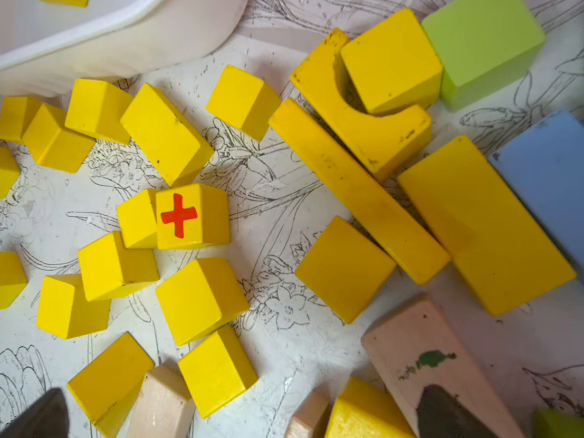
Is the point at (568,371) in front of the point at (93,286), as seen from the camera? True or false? true
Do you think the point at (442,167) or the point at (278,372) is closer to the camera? the point at (442,167)
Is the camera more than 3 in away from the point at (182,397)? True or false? true
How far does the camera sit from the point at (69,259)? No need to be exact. around 9 in
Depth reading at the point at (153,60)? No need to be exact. around 8 in
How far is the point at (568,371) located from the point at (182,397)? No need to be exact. around 7 in
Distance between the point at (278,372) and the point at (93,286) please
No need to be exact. around 4 in
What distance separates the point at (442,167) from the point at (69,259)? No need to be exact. around 9 in
